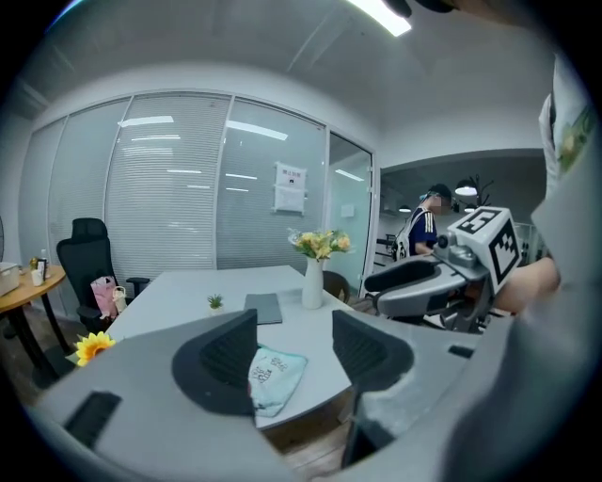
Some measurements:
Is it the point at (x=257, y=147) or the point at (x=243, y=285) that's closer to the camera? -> The point at (x=243, y=285) is in front.
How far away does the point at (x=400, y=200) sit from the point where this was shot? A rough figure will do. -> Around 9 feet.
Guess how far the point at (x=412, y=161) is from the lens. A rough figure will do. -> Around 5 feet.
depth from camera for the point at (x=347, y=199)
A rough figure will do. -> Around 7 feet.
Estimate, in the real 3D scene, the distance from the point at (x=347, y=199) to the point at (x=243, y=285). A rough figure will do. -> Around 6 feet.
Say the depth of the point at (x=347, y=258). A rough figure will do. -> 8 feet from the camera.
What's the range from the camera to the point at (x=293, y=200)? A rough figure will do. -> Close to 5 feet.
